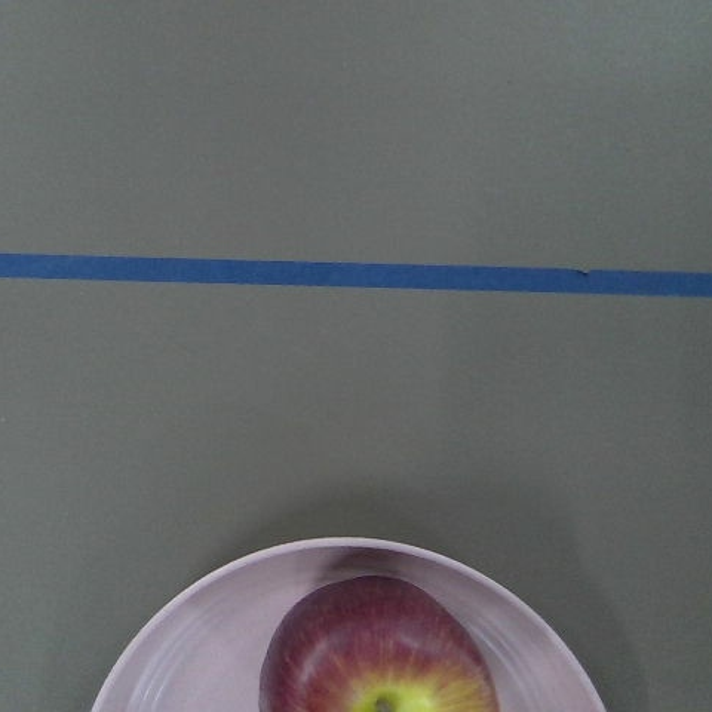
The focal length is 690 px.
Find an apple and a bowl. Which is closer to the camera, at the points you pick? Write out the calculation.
Apple: at (368, 644), depth ~ 21.1 cm
Bowl: at (193, 659), depth ~ 26.9 cm
Depths: 21.1 < 26.9
Answer: apple
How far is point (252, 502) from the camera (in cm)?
28.1
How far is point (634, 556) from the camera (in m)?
0.277
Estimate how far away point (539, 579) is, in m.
0.277
